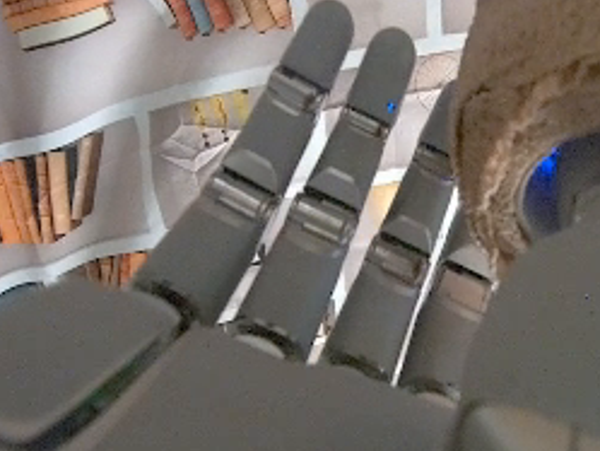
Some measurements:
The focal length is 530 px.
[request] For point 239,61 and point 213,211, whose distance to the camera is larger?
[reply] It's point 239,61.
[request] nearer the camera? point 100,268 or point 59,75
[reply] Looks like point 59,75.
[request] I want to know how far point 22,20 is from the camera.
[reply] It's about 58.6 cm away.
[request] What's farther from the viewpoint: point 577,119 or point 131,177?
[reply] The more distant is point 131,177.
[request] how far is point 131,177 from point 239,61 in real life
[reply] They're about 17.9 cm apart.
